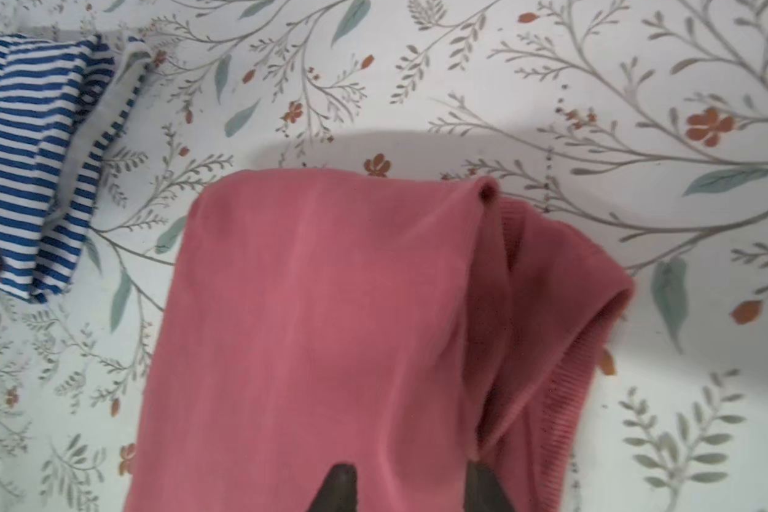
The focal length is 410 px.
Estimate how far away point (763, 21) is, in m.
0.167
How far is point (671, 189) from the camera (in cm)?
16.7
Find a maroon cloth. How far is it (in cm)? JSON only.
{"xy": [388, 321], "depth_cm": 14.2}
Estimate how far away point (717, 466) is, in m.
0.144
